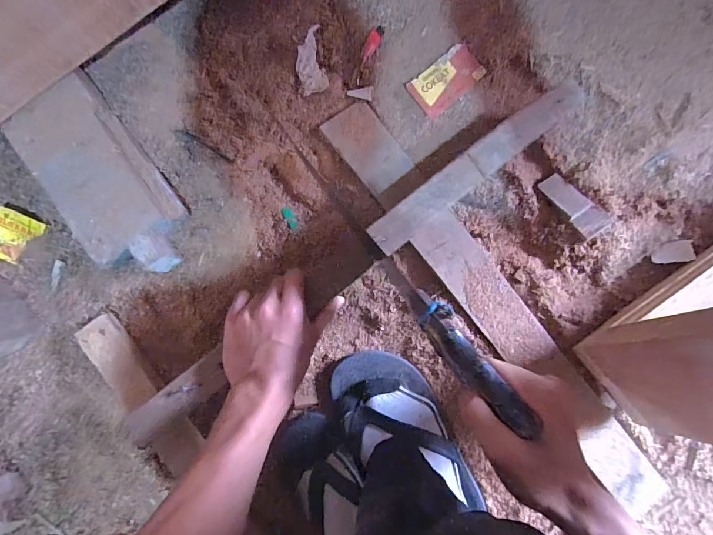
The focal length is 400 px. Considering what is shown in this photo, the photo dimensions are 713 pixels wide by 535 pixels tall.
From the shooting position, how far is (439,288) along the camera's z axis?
47.3cm

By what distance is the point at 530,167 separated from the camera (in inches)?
19.19

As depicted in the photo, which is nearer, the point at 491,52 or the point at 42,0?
the point at 42,0

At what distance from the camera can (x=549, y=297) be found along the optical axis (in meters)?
0.47

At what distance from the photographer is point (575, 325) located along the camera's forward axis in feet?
1.53

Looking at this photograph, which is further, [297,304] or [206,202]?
[206,202]

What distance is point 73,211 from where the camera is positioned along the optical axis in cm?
43.3

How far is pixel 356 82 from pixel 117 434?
505 mm

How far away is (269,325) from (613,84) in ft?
1.60

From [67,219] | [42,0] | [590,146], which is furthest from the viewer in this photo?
[590,146]

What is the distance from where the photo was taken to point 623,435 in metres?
0.46

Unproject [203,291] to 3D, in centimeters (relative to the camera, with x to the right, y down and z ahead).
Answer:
(-18.4, 2.9, 48.0)

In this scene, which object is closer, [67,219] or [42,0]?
[42,0]

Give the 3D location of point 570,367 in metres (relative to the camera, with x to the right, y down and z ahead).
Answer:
(0.250, 0.117, 0.466)

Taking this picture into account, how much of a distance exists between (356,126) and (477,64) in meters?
0.17

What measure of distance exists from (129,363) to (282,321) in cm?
22.8

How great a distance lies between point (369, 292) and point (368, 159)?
16.0 centimetres

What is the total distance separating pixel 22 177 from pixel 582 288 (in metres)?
0.66

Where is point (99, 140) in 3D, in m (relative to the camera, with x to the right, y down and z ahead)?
(-0.281, -0.139, 0.437)

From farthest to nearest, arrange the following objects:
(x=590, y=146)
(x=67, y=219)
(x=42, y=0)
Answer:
(x=590, y=146), (x=67, y=219), (x=42, y=0)

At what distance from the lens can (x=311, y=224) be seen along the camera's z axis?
487 millimetres

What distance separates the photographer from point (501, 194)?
486 millimetres

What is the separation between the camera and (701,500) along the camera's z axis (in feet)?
1.53
